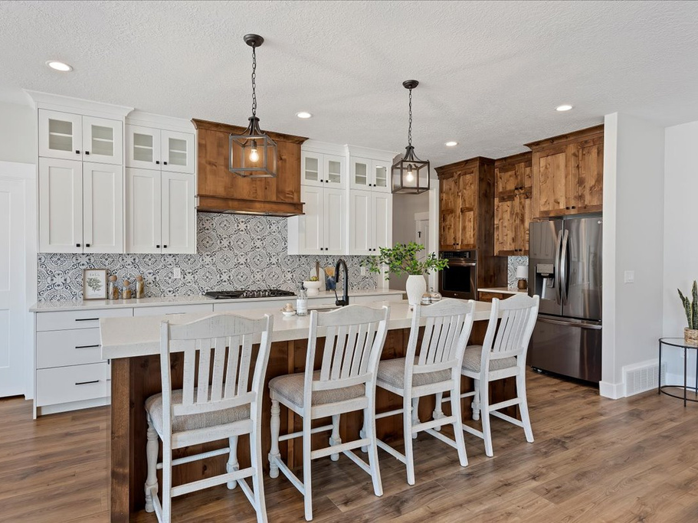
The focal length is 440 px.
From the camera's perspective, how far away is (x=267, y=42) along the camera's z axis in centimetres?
267

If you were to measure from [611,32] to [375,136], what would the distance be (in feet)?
8.49

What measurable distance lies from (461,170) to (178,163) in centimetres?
371

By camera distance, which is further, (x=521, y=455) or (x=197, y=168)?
(x=197, y=168)

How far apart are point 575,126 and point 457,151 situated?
1.40 m

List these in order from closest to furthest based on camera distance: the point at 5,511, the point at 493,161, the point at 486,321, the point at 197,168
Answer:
the point at 5,511 → the point at 486,321 → the point at 197,168 → the point at 493,161

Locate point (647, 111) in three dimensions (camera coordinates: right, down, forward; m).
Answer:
(2.71, -1.36, 3.98)

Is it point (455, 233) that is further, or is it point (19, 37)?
point (455, 233)

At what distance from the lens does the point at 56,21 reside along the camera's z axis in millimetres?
2446

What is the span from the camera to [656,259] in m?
4.46

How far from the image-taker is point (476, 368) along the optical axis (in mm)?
2835

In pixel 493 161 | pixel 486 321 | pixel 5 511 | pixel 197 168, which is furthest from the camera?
pixel 493 161

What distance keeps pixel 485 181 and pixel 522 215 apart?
2.28 ft

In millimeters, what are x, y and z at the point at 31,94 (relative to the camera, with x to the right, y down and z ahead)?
(-2561, -1345, 3491)

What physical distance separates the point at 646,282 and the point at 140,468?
4629 mm

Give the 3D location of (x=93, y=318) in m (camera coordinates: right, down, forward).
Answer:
(-2.15, 0.48, 3.65)

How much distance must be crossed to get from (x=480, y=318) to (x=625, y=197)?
2223 mm

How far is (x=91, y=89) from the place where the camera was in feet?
11.3

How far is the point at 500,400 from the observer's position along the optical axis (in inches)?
137

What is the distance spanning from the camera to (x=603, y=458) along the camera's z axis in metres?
2.81

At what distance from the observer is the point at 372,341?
89.6 inches

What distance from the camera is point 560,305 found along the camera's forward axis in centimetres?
458

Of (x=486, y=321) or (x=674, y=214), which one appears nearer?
(x=486, y=321)
